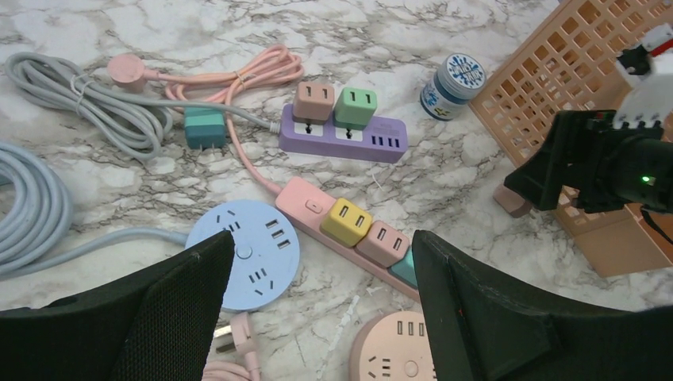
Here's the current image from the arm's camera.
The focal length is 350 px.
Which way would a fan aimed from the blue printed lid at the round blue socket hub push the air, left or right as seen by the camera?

Left.

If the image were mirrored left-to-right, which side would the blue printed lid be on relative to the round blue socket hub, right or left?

Left.

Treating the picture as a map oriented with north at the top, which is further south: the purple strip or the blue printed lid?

The purple strip.

